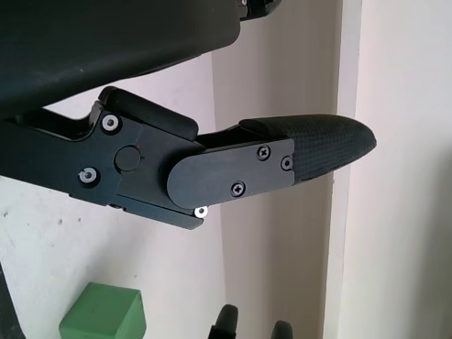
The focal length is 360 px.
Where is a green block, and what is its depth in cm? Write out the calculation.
Pixel: (104, 318)
Edges: (68, 312), (143, 312)
Size in pixels = 143 - 68 = 75 px
Actual size ≈ 5.4 cm
Depth = focal length * actual size / size in pixels = 360 * 5.4 / 75 = 25.9 cm
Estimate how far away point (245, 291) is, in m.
0.696
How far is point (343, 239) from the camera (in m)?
0.571
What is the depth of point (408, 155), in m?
0.499
